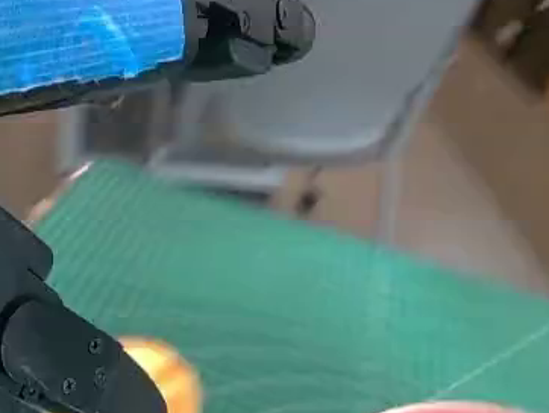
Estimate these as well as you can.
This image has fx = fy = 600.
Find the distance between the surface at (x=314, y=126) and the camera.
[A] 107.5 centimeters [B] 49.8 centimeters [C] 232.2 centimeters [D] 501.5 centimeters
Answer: A
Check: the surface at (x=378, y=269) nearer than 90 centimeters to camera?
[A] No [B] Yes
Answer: B
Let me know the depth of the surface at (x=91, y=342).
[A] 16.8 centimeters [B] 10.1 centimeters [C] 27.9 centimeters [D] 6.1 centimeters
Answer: B
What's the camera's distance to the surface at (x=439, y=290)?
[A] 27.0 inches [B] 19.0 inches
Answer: B
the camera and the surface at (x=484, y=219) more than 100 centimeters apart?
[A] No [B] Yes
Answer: B
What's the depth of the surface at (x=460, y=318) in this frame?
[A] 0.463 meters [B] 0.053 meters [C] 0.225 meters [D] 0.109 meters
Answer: A
